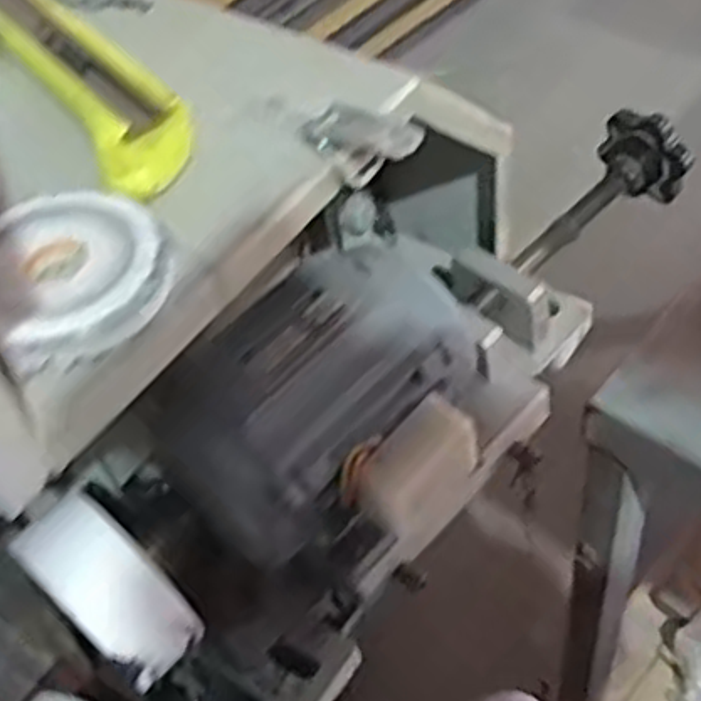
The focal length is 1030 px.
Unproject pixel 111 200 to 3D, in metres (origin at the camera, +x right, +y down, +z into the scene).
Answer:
(-0.082, -0.052, 0.360)

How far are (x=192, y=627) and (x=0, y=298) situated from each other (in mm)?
138

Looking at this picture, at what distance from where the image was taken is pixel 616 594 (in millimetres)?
970

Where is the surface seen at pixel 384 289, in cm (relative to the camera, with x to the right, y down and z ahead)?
(1.3, -2.4, 40.5)

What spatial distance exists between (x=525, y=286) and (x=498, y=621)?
1.233 m

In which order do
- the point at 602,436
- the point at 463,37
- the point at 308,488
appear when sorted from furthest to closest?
the point at 463,37 > the point at 602,436 > the point at 308,488

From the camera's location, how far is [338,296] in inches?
15.90

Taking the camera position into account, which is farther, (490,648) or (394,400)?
(490,648)

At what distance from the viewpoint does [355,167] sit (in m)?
0.388

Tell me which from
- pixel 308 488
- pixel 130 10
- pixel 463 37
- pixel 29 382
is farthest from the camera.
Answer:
pixel 463 37

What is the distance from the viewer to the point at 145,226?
1.153 feet

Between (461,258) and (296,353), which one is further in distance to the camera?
(461,258)

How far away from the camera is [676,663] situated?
1310 millimetres

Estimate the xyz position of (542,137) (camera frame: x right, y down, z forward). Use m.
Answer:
(0.519, -0.577, 2.791)

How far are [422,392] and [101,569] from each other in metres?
0.135

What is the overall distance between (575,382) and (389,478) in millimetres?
1150

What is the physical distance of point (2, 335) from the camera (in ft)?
1.069

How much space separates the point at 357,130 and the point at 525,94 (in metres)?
2.511

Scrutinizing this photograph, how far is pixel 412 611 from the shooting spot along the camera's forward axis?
1636 millimetres

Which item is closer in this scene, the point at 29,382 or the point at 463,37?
the point at 29,382

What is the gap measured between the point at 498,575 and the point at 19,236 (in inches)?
52.63

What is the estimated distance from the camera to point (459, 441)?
0.401 metres

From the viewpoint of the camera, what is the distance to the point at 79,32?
0.429 meters
